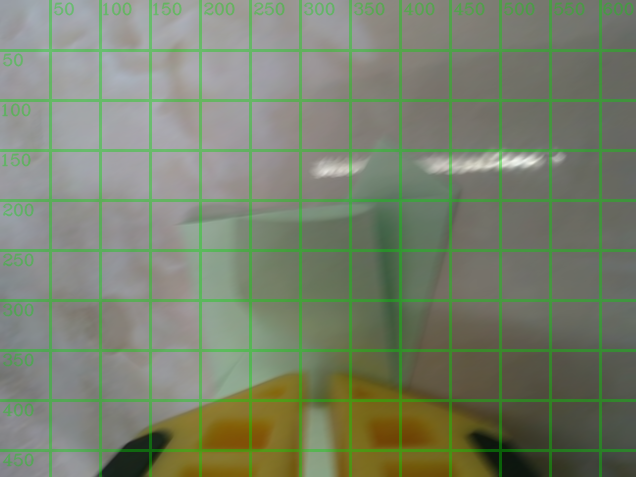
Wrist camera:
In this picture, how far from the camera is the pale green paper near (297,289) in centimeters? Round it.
9 cm.
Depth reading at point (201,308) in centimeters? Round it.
12 cm.
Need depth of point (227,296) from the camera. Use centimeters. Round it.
11 cm.
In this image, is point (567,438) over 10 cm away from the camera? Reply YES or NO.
NO.
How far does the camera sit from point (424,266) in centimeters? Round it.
7 cm.
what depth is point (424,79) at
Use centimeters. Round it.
7 cm.
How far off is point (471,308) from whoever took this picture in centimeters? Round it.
7 cm.
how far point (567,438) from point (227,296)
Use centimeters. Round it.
8 cm.
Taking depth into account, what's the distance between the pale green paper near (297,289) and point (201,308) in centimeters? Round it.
4 cm.
